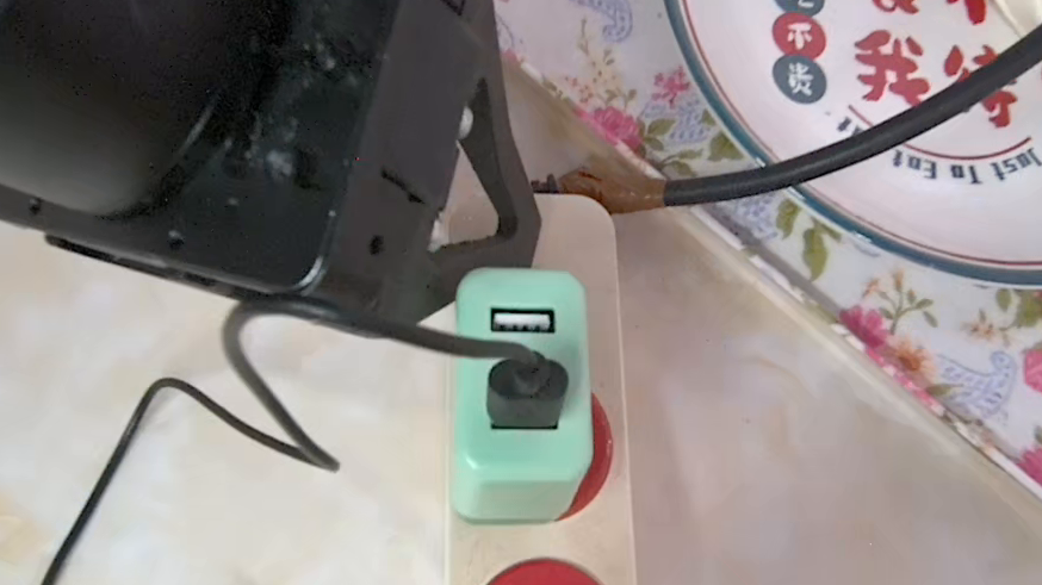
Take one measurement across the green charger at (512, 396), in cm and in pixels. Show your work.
Real size: about 2.7 cm
Edges: (454, 396), (590, 396)
Apparent size = 590 - 454 = 136 px
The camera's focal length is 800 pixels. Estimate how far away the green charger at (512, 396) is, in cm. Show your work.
Depth = focal length * real size / apparent size = 800 * 2.7 / 136 = 15.9 cm
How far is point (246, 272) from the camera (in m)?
0.12
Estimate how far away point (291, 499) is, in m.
0.22
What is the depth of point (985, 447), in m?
0.23
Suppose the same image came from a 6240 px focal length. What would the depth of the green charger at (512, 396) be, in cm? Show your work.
Depth = focal length * real size / apparent size = 6240 * 2.7 / 136 = 123.9 cm
